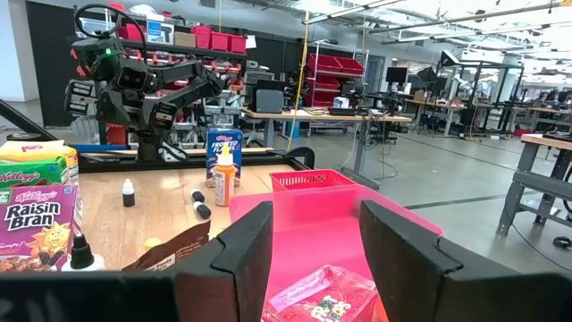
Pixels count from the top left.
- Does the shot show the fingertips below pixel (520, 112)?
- Yes.
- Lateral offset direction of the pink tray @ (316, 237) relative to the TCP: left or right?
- Confirmed: right.
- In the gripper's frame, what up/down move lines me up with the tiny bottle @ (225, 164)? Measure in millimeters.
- It's 132 millimeters down.
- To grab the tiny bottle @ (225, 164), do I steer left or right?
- Left.
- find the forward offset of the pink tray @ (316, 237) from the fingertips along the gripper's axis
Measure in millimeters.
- 301 millimeters or so.
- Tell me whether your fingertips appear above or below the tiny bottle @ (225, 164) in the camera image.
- The fingertips appear below the tiny bottle @ (225, 164) in the camera image.
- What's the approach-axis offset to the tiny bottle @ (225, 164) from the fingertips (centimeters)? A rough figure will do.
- That'd be 39 centimeters.
